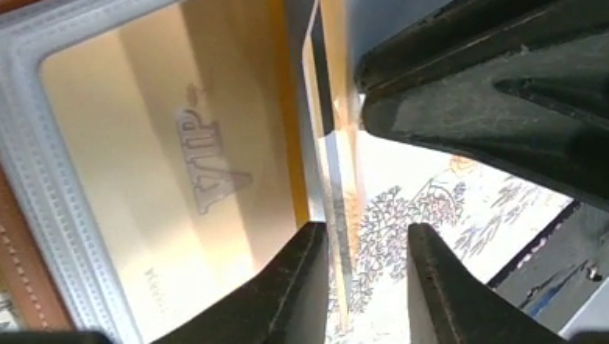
foreground pick, pixel 592,238 vs pixel 474,42	pixel 474,42
pixel 108,150 depth estimate	0.13 m
more remote of pixel 608,187 and pixel 407,200	pixel 407,200
camera depth of pixel 483,39	0.15 m
sensor-to-pixel 173,223 distance	0.15 m
